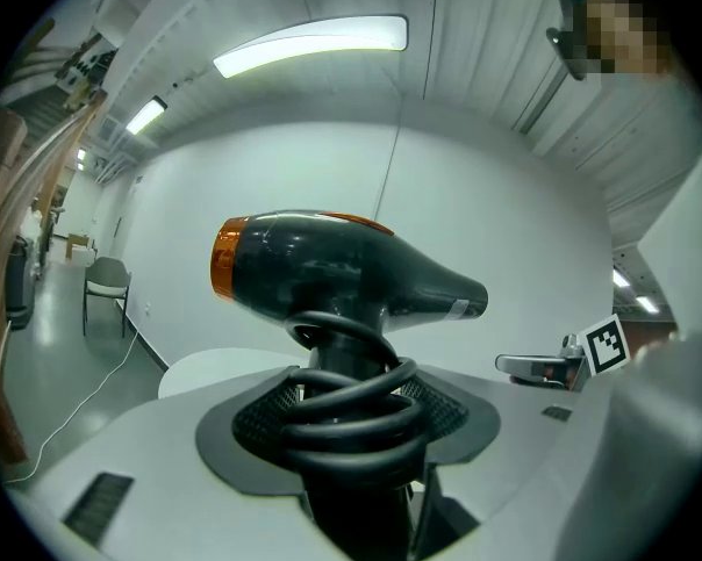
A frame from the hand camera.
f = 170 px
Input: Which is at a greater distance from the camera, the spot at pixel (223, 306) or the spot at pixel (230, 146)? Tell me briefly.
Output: The more distant is the spot at pixel (230, 146).
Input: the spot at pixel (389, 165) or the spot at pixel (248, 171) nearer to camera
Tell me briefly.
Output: The spot at pixel (389, 165) is in front.
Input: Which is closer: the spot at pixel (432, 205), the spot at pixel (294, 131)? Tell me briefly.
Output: Closer: the spot at pixel (432, 205)
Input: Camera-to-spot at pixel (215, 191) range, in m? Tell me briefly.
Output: It's 1.023m away.
